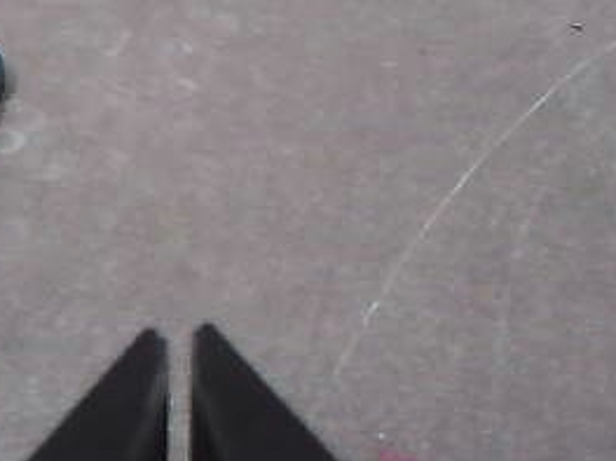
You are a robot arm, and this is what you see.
[request] How far is the point at x=446, y=164 from me, looking through this camera?
[a] 76.6cm
[b] 328.8cm
[c] 158.7cm
[d] 37.0cm
[reply] [d]
[request] How much distance separates the camera from the point at x=591, y=291?
[a] 64.4cm
[b] 126.0cm
[c] 32.9cm
[reply] [c]
[request] Find the distance between the point at x=31, y=281 and the camera.
[a] 92.6cm
[b] 52.5cm
[c] 16.8cm
[d] 29.7cm
[reply] [d]
[request] How much is the distance from the point at x=556, y=239 to the point at x=31, y=281?
[a] 34.2cm
[b] 16.3cm
[reply] [b]
